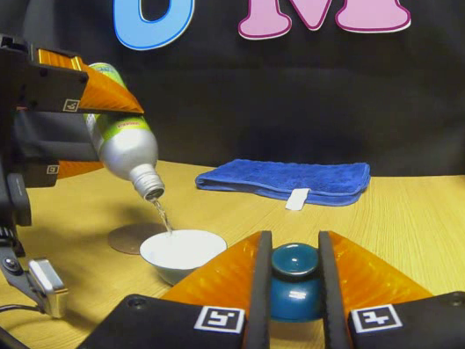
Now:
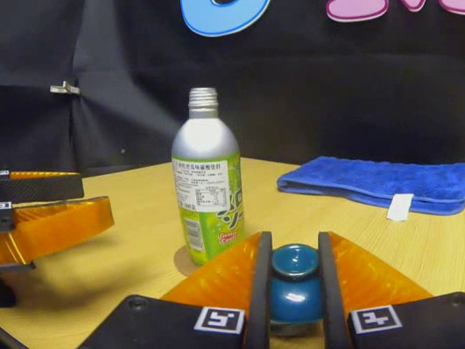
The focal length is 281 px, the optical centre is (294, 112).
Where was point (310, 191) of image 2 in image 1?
[224, 188]
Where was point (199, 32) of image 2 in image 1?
[129, 46]
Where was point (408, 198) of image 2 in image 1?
[305, 192]
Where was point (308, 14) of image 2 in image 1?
[224, 32]
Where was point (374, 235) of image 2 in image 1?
[271, 222]
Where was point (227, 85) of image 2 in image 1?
[150, 95]
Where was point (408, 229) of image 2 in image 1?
[301, 217]
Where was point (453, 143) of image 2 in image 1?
[351, 145]
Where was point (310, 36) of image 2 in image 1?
[224, 52]
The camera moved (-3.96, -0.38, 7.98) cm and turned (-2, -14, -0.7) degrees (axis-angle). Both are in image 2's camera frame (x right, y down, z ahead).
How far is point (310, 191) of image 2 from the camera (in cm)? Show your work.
Same point in image 1: (224, 188)
Lens distortion: too large to triangulate
Estimated depth ≈ 47.3 cm
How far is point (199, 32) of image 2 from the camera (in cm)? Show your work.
Same point in image 1: (129, 46)
Lens distortion: too large to triangulate
Estimated depth ≈ 71.8 cm
